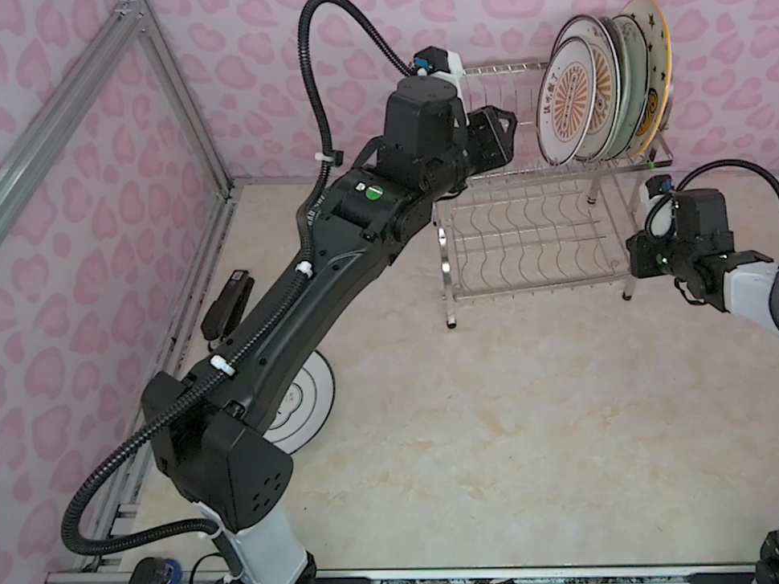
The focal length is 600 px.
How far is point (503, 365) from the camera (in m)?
0.97
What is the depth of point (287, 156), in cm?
122.5
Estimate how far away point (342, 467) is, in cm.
86.9
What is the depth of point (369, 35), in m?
0.62
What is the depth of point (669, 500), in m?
0.84
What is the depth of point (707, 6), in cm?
98.5
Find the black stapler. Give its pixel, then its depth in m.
(217, 324), 0.954 m
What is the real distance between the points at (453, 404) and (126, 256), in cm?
57.6
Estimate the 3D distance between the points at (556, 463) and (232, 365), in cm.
56.2
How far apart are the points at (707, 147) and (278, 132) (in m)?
0.86
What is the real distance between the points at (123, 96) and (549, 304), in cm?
76.8
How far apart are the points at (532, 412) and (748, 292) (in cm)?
39.6
